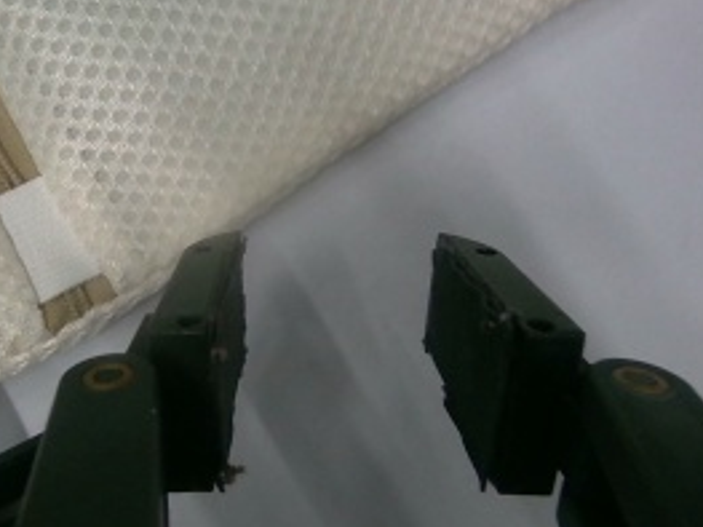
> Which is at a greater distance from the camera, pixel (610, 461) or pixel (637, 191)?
Pixel (637, 191).
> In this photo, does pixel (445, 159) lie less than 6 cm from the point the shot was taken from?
No.
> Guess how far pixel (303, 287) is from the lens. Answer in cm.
12.9 cm.
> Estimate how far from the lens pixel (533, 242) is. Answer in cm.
14.2 cm.
